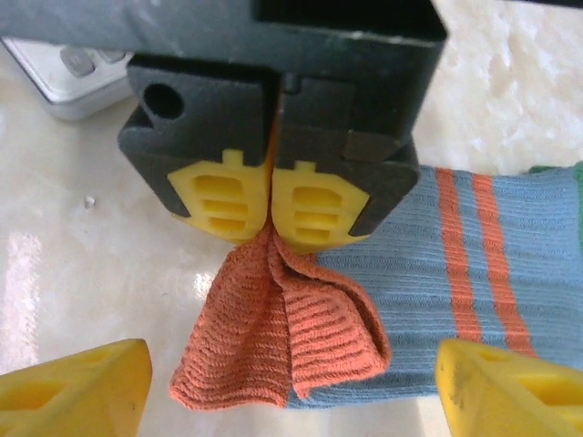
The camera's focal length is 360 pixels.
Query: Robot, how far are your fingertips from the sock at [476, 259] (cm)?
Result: 10.0 cm
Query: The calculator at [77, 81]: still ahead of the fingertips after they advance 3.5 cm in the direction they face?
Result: yes
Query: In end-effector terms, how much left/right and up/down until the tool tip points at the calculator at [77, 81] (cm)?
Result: 7.3 cm left and 6.3 cm up
